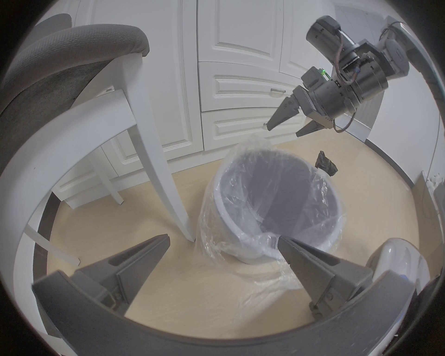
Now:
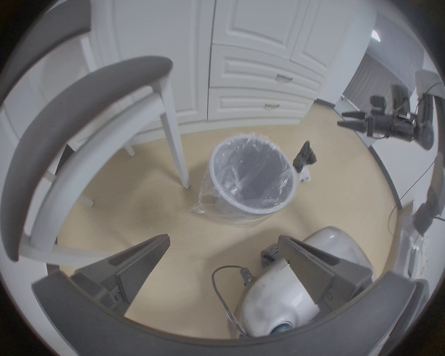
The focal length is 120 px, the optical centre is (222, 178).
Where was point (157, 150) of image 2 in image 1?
[149, 193]
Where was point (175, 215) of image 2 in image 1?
[181, 280]
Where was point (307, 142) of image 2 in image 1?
[321, 152]
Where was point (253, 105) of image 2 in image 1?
[251, 127]
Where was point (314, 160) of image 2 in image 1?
[335, 170]
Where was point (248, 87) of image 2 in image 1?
[243, 107]
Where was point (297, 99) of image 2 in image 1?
hidden
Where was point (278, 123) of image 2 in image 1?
[279, 143]
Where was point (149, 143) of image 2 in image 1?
[139, 186]
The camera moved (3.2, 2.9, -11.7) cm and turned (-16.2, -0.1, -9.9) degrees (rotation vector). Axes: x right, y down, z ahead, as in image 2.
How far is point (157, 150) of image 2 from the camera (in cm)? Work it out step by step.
In image 1: (149, 193)
Lens distortion: too large to triangulate
Estimated depth ≈ 58.1 cm
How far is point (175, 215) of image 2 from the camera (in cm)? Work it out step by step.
In image 1: (181, 280)
Lens distortion: too large to triangulate
Estimated depth ≈ 43.7 cm
